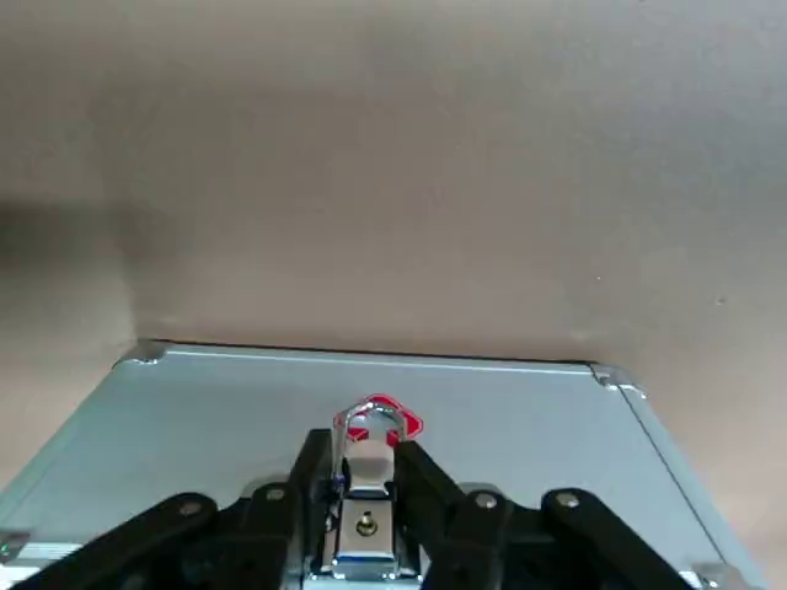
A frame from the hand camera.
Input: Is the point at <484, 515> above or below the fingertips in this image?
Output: below
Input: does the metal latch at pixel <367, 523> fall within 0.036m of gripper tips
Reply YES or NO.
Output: YES
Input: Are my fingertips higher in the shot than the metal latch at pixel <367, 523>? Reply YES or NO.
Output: YES
